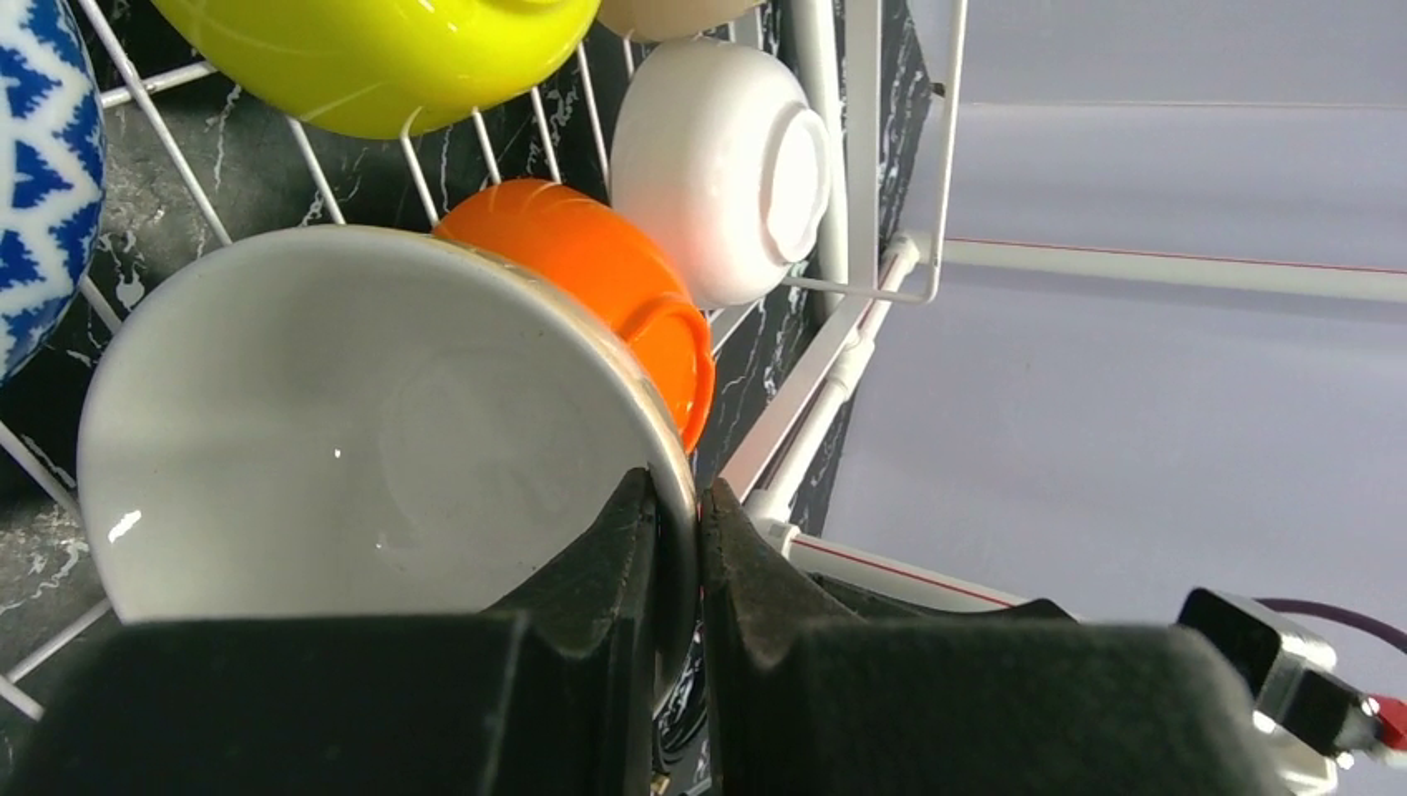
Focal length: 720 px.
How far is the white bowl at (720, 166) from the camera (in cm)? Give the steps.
Actual span ≈ 9.4 cm
Edges: (639, 67), (804, 258)
Span in pixels = sqrt((804 - 639)^2 + (258 - 67)^2) = 252 px
Distance from the camera = focal length * actual span / span in pixels = 720 * 9.4 / 252 = 26.9 cm
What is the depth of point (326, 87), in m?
0.147
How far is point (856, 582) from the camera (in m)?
0.490
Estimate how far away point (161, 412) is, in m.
0.139
